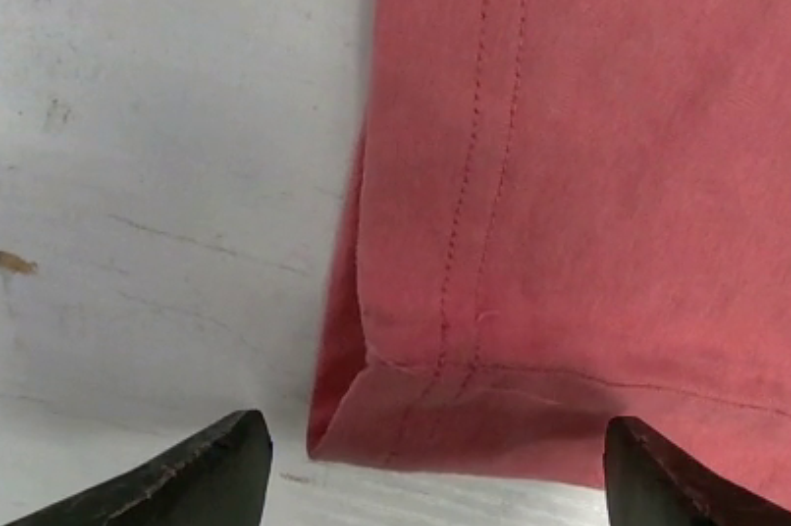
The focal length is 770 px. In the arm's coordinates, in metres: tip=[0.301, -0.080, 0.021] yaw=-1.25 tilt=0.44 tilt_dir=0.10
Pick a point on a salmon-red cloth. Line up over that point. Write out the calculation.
Salmon-red cloth: pixel (731, 161)
Going straight down, the gripper lands at: (431, 424)
Gap right in the image ~ 0.054 m
Gap up in the image ~ 0.049 m
Image right, in the arm's axes = (cos(yaw), sin(yaw)) = (cos(-1.25), sin(-1.25)) = (0.315, -0.949)
Image up, in the arm's axes = (-sin(yaw), cos(yaw)) = (0.949, 0.315)
Move = gap right * image right + gap up * image up = 0.054 * (0.315, -0.949) + 0.049 * (0.949, 0.315) = (0.064, -0.036) m
New position = tip + move = (0.301, -0.080) + (0.064, -0.036) = (0.365, -0.116) m
Distance to move = sqrt(0.064**2 + (-0.036)**2) = 0.073 m
Lined up to begin with (within 0.02 m)? 0.073 >= 0.02, so no
